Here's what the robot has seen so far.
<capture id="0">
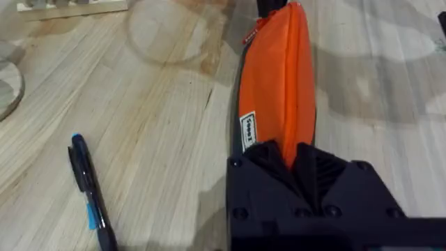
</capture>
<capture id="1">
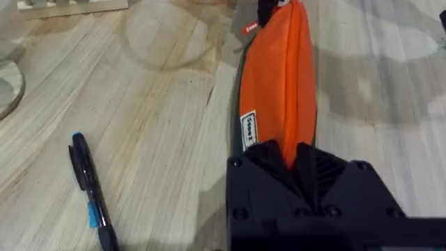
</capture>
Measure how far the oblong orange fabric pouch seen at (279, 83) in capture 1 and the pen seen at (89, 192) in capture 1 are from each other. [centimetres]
~18.5 centimeters
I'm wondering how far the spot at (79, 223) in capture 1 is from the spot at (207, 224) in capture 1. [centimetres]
~10.9 centimeters
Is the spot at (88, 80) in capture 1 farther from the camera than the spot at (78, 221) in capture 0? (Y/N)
Y
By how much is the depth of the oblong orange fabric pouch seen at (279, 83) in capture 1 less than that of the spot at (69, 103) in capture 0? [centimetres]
6.3 centimeters
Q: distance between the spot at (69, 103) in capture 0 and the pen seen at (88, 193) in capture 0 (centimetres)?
~10.6 centimeters
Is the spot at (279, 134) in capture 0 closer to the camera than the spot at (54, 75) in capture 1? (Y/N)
Y
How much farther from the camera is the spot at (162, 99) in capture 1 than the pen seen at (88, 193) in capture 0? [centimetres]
6.9 centimeters
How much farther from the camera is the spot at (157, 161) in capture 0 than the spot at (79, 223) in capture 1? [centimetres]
3.8 centimeters
